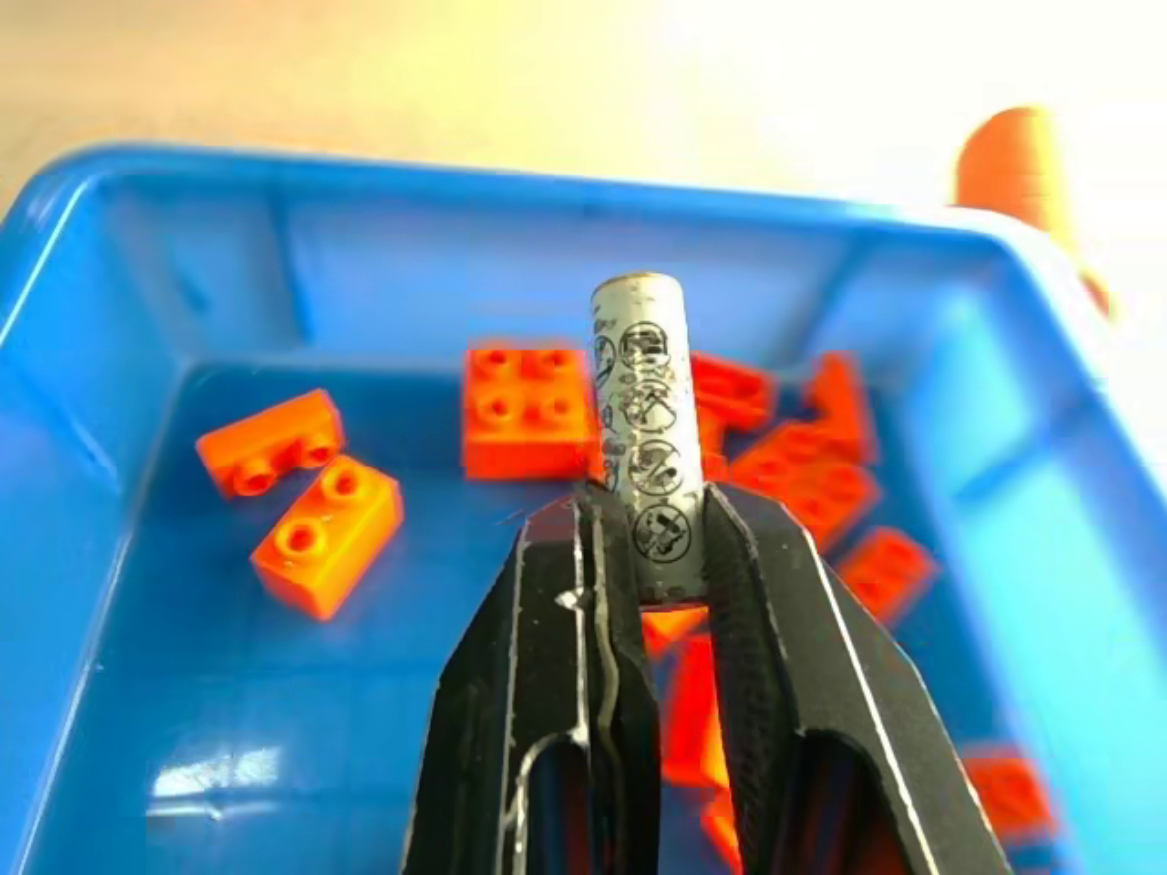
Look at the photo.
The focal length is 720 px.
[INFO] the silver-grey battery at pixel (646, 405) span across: 1.3 centimeters
